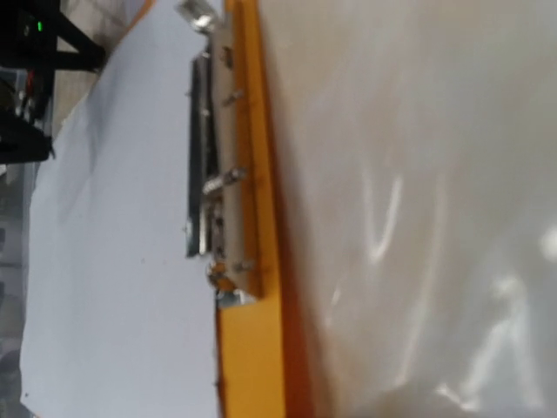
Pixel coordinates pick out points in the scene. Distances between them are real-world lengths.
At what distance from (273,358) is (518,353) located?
2.12 inches

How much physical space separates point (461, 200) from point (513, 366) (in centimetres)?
3.1

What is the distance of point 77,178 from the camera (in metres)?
0.266

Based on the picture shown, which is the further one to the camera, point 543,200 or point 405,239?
point 405,239

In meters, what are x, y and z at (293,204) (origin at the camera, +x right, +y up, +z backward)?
(0.005, 0.001, -0.112)

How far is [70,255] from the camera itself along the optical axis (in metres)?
0.261

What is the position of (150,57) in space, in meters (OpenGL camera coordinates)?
(-0.060, 0.073, -0.203)

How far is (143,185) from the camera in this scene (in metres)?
0.184

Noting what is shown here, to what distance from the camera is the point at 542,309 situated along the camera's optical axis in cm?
6.5

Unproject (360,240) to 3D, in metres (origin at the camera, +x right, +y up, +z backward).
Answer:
(0.019, -0.007, -0.096)

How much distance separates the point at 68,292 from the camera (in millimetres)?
255

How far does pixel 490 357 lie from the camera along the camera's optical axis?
71mm

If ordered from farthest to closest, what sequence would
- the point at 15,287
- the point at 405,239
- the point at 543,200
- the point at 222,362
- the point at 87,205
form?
the point at 15,287 > the point at 87,205 > the point at 222,362 > the point at 405,239 > the point at 543,200

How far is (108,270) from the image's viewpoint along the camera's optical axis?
204mm

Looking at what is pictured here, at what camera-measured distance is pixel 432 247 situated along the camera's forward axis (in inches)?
3.25

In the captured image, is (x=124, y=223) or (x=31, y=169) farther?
(x=31, y=169)

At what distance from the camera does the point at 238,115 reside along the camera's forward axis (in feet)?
0.396

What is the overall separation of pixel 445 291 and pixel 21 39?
0.300 meters

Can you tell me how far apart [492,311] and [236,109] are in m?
0.083

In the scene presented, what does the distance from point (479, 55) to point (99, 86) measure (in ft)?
0.813

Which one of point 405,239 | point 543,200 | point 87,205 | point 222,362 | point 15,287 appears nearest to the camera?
point 543,200

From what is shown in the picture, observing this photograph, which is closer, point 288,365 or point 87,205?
point 288,365

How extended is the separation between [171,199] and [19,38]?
0.651 ft
